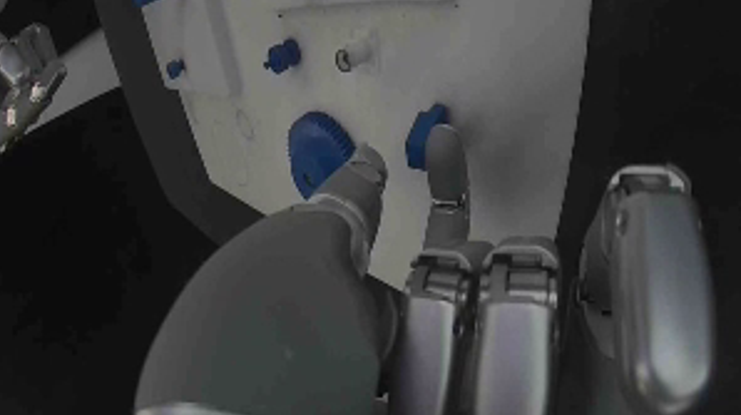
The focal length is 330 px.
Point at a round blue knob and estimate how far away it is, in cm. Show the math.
Pixel: (319, 145)
Edge pixels: (291, 170), (337, 124)
Size in pixels = √((337 − 291)² + (170 − 124)²) = 65 px
Physical size ≈ 3.7 cm
Depth = focal length × physical size ÷ size in pixels = 330 × 3.7 ÷ 65 = 18.8 cm
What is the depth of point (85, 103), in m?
0.914
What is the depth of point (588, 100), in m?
0.105
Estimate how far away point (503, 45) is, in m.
0.113
